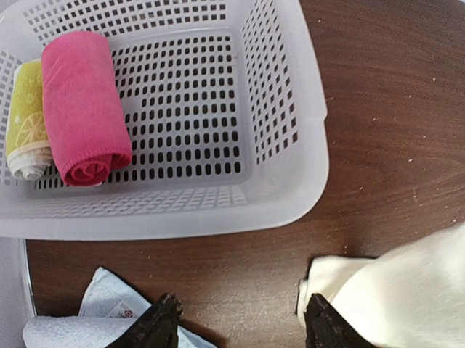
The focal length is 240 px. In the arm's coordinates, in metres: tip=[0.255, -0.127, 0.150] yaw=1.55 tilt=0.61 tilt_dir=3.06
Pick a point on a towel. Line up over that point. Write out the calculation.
Towel: at (89, 139)
Spot straight below the gripper: (235, 261)
Offset right in the image ≈ -0.119 m
Offset up in the image ≈ 0.099 m
Image right, in the arm's axes = (cos(yaw), sin(yaw)) = (cos(1.55), sin(1.55)) = (0.021, 1.000)
Image up, in the arm's axes = (-sin(yaw), cos(yaw)) = (-1.000, 0.021)
Move = offset right × image right + offset up × image up = -0.119 × (0.021, 1.000) + 0.099 × (-1.000, 0.021) = (-0.101, -0.117) m
New position = tip + move = (0.255, -0.127) + (-0.101, -0.117) = (0.154, -0.244) m
Length of the move = √((-0.101)² + (-0.117)²) = 0.155 m
Lined up to begin with (within 0.02 m)? 0.155 ≥ 0.02, so no
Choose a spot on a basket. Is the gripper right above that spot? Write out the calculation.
Basket: at (219, 83)
Spot straight below the gripper: (235, 261)
Offset right in the image ≈ -0.020 m
Offset up in the image ≈ 0.187 m
Image right, in the arm's axes = (cos(yaw), sin(yaw)) = (cos(1.55), sin(1.55)) = (0.021, 1.000)
Image up, in the arm's axes = (-sin(yaw), cos(yaw)) = (-1.000, 0.021)
Move = offset right × image right + offset up × image up = -0.020 × (0.021, 1.000) + 0.187 × (-1.000, 0.021) = (-0.187, -0.016) m
New position = tip + move = (0.255, -0.127) + (-0.187, -0.016) = (0.068, -0.143) m
Length of the move = √((-0.187)² + (-0.016)²) = 0.188 m
Lined up (within 0.02 m)? 0.188 ≥ 0.02, so no
